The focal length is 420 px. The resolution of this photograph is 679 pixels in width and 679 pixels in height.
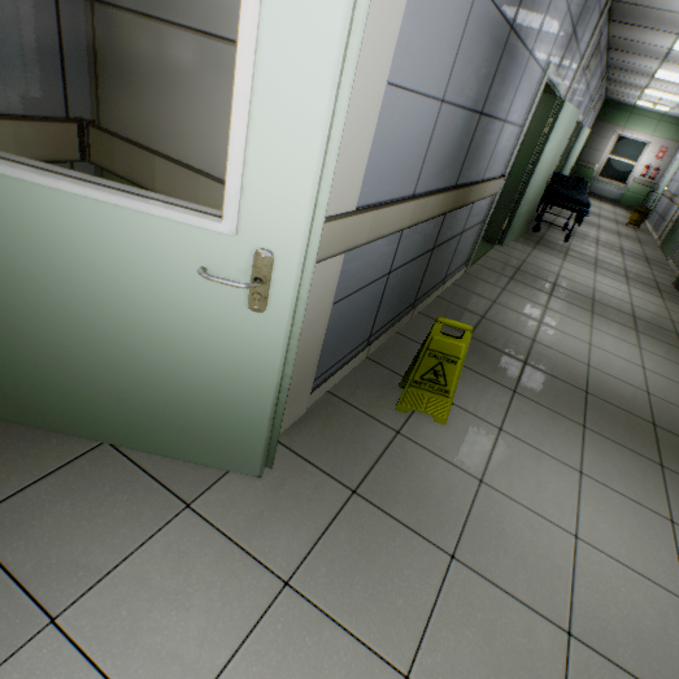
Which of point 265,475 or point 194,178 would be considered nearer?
point 194,178

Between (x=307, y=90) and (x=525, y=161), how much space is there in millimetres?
5422

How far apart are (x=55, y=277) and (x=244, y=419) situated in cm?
82

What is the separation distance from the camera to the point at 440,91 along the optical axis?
77.2 inches

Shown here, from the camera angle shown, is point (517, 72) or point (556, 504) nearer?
point (556, 504)

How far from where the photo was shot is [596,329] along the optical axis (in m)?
4.28

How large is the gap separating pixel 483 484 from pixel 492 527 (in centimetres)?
24

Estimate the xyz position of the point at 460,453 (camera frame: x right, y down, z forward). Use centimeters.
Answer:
(68, 63, 230)

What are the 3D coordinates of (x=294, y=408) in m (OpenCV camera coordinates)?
(-0.22, 0.35, 2.15)

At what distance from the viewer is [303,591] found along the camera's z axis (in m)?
1.56

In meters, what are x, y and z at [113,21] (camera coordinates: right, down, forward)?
(-0.89, -1.27, 1.67)

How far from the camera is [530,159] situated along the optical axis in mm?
5402

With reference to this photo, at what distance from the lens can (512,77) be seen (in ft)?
9.47

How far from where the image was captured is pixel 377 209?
6.05 feet

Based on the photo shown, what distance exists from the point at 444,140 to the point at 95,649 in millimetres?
2644

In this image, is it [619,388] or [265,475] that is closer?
[265,475]

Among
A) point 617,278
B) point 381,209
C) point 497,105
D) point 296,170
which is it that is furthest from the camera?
point 617,278

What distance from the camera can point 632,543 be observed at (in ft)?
6.66

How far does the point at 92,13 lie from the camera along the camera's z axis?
1.71 meters

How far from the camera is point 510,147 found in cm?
395

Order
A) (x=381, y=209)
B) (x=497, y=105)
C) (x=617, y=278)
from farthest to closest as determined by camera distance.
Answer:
(x=617, y=278) → (x=497, y=105) → (x=381, y=209)

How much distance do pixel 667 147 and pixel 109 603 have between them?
19216mm

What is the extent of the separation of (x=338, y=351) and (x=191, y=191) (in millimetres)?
1138
